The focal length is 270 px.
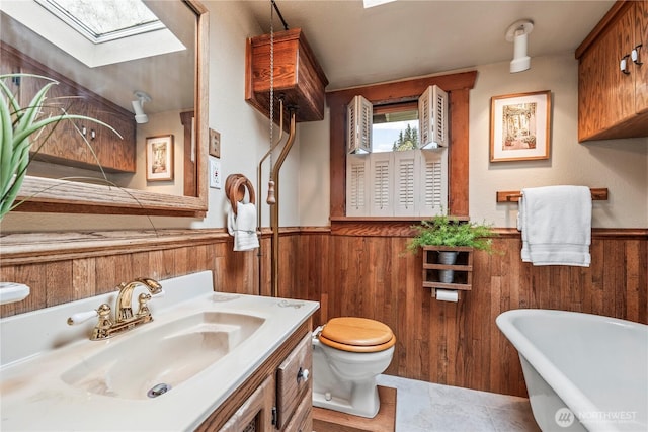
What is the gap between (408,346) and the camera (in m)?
1.89

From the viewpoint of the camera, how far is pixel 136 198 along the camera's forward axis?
778 millimetres

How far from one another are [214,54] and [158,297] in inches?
40.0

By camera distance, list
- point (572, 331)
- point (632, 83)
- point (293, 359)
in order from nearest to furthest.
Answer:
1. point (293, 359)
2. point (632, 83)
3. point (572, 331)

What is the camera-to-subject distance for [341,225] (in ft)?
6.78

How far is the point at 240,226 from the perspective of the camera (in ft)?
3.91

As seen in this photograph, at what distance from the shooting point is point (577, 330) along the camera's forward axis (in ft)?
4.85

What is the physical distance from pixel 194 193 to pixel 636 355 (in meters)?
2.19

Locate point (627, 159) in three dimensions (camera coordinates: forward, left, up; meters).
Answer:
(1.58, -1.79, 0.33)

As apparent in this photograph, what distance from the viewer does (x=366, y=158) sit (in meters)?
2.01

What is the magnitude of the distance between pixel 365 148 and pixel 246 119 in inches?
35.0

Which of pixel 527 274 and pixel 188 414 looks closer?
pixel 188 414

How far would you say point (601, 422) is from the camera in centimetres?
69

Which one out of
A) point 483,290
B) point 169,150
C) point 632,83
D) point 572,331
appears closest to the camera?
point 169,150

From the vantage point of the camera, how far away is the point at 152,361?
692 millimetres

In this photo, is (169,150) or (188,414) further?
(169,150)

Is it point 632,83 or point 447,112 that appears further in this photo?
point 447,112

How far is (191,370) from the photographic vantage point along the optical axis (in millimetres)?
726

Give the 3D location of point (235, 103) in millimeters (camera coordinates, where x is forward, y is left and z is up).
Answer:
(1315, 434, 551)

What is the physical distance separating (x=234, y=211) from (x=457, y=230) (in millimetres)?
1354

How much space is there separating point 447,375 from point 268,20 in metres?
2.45

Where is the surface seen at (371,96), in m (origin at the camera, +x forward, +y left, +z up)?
(2.01, -0.35, 0.90)

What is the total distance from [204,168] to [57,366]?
71 centimetres
